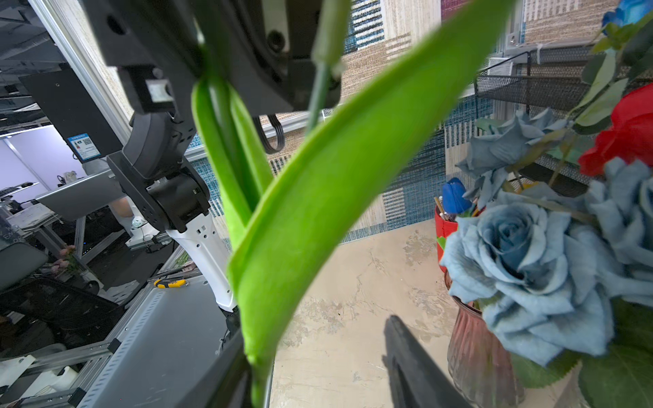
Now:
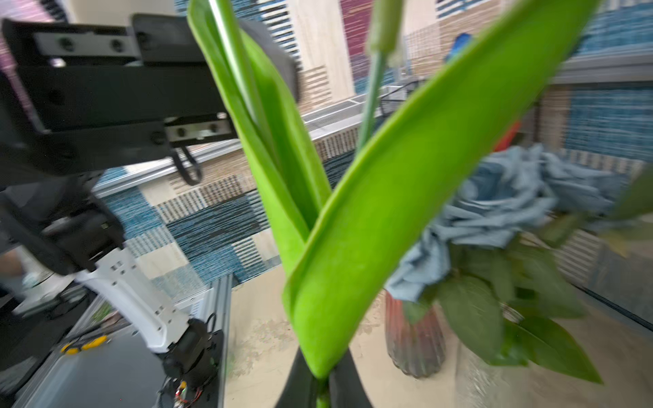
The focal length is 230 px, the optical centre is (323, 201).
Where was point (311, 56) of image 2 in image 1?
[394, 23]
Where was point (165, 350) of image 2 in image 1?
[230, 310]
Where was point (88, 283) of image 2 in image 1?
[177, 240]
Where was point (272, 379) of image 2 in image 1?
[319, 359]
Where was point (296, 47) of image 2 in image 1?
[379, 12]
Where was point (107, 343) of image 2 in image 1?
[185, 286]
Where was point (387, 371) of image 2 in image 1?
hidden
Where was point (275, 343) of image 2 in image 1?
[325, 324]
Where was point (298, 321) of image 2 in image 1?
moved
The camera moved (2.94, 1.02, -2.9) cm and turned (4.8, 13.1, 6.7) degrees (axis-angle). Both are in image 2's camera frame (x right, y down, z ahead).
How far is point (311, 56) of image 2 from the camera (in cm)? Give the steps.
Same point in image 1: (394, 23)
Lens distortion: small, but non-square pixels can throw off triangulation
Estimated depth ~ 64.4 cm
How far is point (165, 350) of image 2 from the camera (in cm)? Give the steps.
Same point in image 1: (230, 310)
Lens distortion: small, but non-square pixels can throw off triangulation
Estimated depth ~ 42.7 cm
